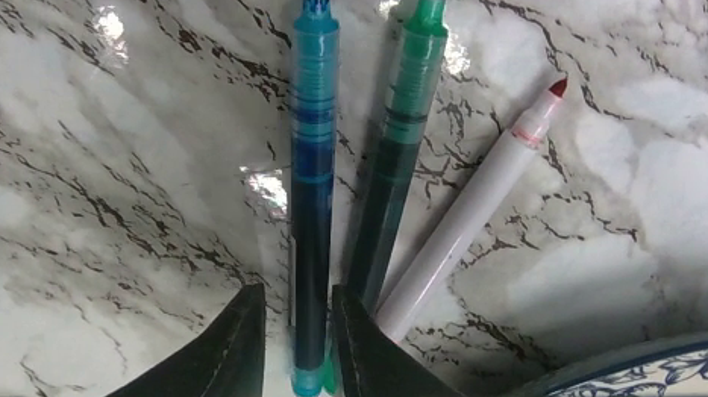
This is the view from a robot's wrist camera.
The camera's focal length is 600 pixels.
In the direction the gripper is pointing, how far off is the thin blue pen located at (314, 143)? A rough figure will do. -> roughly 0.01m
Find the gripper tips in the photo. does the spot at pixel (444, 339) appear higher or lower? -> lower
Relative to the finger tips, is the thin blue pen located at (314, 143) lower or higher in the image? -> higher
